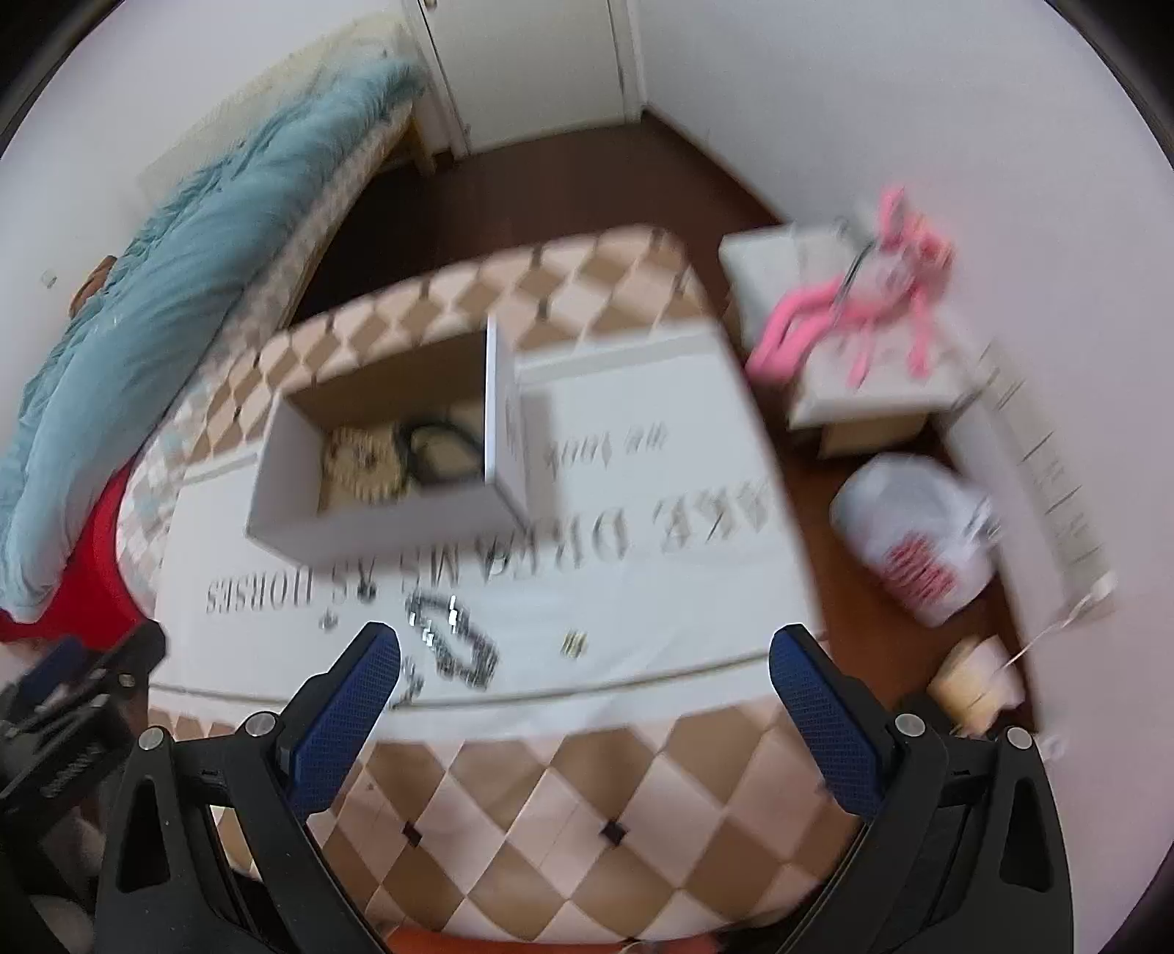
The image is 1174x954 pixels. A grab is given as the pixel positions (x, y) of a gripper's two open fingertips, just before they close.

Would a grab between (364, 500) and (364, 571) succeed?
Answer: Yes

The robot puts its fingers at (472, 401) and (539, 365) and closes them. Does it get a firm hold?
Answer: Yes

